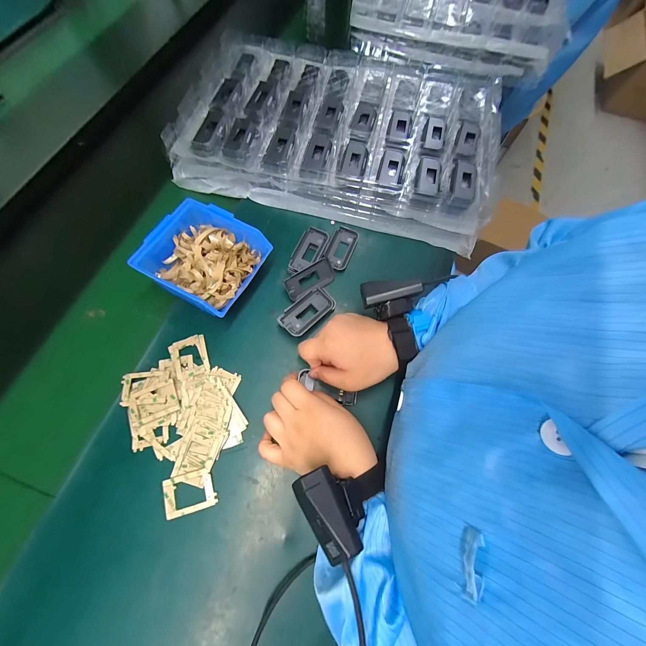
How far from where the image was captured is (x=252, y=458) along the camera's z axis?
0.33 meters

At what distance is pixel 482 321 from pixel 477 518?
0.14m

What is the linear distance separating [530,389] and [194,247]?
0.39 m

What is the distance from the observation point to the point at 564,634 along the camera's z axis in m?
0.12

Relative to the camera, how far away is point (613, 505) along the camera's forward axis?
4.99 inches

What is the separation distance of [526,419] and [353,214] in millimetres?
370

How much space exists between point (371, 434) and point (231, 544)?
0.19 meters

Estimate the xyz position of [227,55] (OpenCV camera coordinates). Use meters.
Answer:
(-0.181, -0.507, 0.525)

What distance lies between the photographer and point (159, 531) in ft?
0.96

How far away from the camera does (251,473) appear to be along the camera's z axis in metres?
0.32

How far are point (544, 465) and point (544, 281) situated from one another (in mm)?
131

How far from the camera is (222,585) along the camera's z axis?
0.924ft

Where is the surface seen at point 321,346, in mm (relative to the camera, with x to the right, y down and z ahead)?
(-2, 26, 309)

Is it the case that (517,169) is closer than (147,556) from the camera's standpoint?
No

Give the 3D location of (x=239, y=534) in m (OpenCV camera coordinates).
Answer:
(-0.090, 0.228, 0.298)

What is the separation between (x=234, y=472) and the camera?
32.1 cm

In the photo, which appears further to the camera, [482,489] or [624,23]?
[624,23]

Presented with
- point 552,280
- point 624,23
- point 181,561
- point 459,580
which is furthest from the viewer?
point 624,23

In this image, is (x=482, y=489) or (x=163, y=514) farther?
(x=163, y=514)

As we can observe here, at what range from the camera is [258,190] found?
44.5 cm

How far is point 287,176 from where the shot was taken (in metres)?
0.42

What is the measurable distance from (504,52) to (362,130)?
37.1cm

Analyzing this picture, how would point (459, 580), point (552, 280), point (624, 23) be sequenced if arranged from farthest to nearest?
point (624, 23), point (552, 280), point (459, 580)
